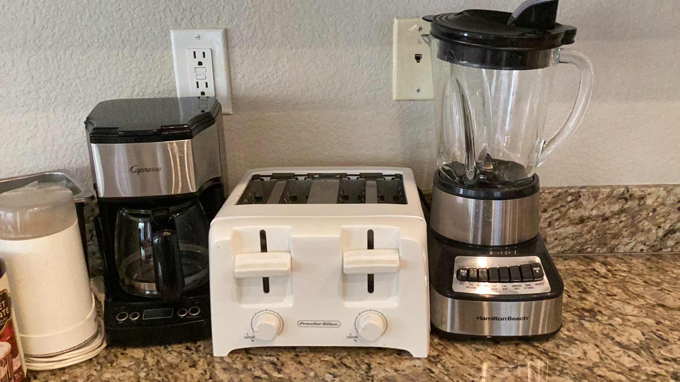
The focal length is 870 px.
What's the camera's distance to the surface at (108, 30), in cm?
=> Roughly 113.6 centimetres from the viewpoint.
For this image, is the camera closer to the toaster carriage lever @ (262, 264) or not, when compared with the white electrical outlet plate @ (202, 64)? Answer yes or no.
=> Yes.
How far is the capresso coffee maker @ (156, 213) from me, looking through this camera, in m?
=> 1.027 metres, roughly.
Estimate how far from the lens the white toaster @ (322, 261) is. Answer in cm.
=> Maybe 98.1 centimetres.
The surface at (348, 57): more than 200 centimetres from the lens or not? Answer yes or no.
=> No.
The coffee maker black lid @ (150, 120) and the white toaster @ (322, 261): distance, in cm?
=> It's about 25.6 centimetres.
